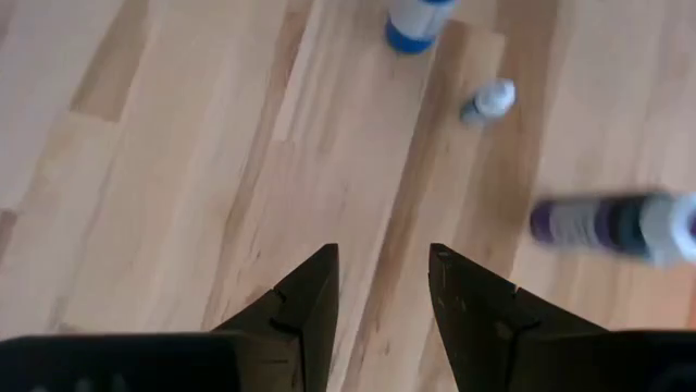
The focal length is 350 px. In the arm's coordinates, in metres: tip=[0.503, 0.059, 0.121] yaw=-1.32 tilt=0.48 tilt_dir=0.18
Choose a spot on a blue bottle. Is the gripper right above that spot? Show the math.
Blue bottle: pixel (414, 25)
Where the gripper would land: (362, 247)
Offset right in the image ≈ 0.026 m
Offset up in the image ≈ 0.125 m
Image right, in the arm's axes = (cos(yaw), sin(yaw)) = (cos(-1.32), sin(-1.32)) = (0.248, -0.969)
Image up, in the arm's axes = (-sin(yaw), cos(yaw)) = (0.969, 0.248)
Move = offset right × image right + offset up × image up = 0.026 × (0.248, -0.969) + 0.125 × (0.969, 0.248) = (0.128, 0.006) m
Goal = tip + move = (0.503, 0.059) + (0.128, 0.006) = (0.631, 0.065) m
Distance to move = √(0.128² + 0.006²) = 0.128 m
Lined up (within 0.02 m)? 0.128 ≥ 0.02, so no
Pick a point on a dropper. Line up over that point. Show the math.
Dropper: pixel (489, 100)
Where the gripper would land: (362, 247)
Offset right in the image ≈ 0.069 m
Offset up in the image ≈ 0.083 m
Image right, in the arm's axes = (cos(yaw), sin(yaw)) = (cos(-1.32), sin(-1.32)) = (0.248, -0.969)
Image up, in the arm's axes = (-sin(yaw), cos(yaw)) = (0.969, 0.248)
Move = offset right × image right + offset up × image up = 0.069 × (0.248, -0.969) + 0.083 × (0.969, 0.248) = (0.098, -0.046) m
Goal = tip + move = (0.503, 0.059) + (0.098, -0.046) = (0.601, 0.013) m
Distance to move = √(0.098² + (-0.046)²) = 0.108 m
Lined up before the move (within 0.02 m)? 0.108 ≥ 0.02, so no
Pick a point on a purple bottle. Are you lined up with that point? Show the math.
Purple bottle: pixel (610, 222)
Where the gripper would land: (362, 247)
Offset right in the image ≈ 0.114 m
Offset up in the image ≈ 0.013 m
Image right, in the arm's axes = (cos(yaw), sin(yaw)) = (cos(-1.32), sin(-1.32)) = (0.248, -0.969)
Image up, in the arm's axes = (-sin(yaw), cos(yaw)) = (0.969, 0.248)
Move = offset right × image right + offset up × image up = 0.114 × (0.248, -0.969) + 0.013 × (0.969, 0.248) = (0.041, -0.107) m
Goal = tip + move = (0.503, 0.059) + (0.041, -0.107) = (0.544, -0.048) m
Distance to move = √(0.041² + (-0.107)²) = 0.115 m
Lined up (within 0.02 m)? 0.115 ≥ 0.02, so no
